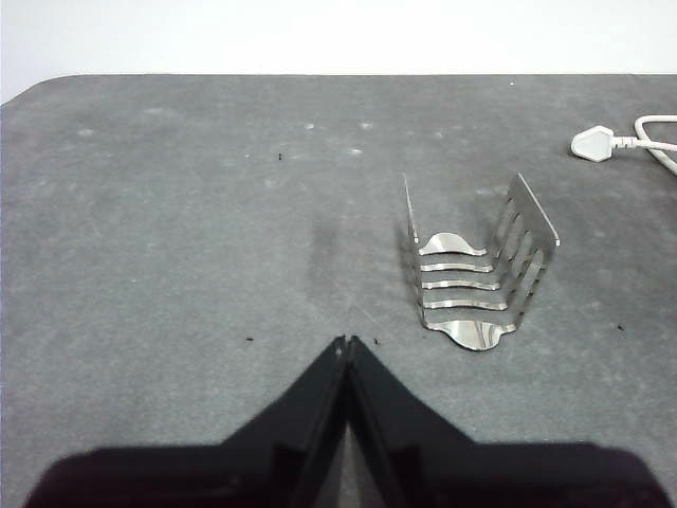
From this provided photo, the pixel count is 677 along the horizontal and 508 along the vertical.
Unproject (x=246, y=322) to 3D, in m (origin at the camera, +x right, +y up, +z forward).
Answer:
(-0.060, -0.041, 0.289)

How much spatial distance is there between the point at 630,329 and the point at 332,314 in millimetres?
180

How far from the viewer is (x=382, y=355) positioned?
0.886ft

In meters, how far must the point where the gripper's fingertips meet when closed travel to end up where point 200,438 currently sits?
0.130

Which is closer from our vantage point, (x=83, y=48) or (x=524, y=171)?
(x=524, y=171)

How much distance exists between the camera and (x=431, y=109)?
0.593 meters

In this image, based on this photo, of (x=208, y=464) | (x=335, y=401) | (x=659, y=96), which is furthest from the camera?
(x=659, y=96)

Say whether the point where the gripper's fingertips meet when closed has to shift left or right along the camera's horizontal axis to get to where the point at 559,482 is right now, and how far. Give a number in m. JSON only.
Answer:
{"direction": "right", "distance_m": 0.023}

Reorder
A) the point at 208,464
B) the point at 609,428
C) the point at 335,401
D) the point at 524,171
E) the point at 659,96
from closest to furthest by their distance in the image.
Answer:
the point at 208,464 → the point at 335,401 → the point at 609,428 → the point at 524,171 → the point at 659,96

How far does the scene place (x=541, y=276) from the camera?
0.272 meters

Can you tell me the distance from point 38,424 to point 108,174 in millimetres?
273

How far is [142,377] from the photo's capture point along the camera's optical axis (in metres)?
0.255

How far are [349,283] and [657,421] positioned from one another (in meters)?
0.184

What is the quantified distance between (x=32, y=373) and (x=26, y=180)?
0.249 meters

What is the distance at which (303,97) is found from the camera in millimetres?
624

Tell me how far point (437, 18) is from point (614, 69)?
28.6 centimetres

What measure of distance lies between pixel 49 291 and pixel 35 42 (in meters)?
0.529

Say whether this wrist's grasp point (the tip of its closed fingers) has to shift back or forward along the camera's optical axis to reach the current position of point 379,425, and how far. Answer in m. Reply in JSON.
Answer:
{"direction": "back", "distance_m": 0.049}

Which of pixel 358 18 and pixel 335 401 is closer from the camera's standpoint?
pixel 335 401

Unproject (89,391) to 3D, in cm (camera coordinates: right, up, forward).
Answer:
(-13.2, -7.0, 24.7)

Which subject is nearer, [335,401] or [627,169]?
[335,401]

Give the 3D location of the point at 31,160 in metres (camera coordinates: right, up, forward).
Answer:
(-0.303, 0.091, 0.464)

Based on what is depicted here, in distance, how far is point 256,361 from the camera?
0.265m

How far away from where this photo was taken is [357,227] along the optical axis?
377 mm

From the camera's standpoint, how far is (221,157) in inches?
18.77

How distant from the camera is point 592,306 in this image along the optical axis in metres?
0.307

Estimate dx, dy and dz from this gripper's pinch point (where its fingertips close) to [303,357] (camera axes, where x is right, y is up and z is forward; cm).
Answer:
(-2.4, -3.0, 13.5)
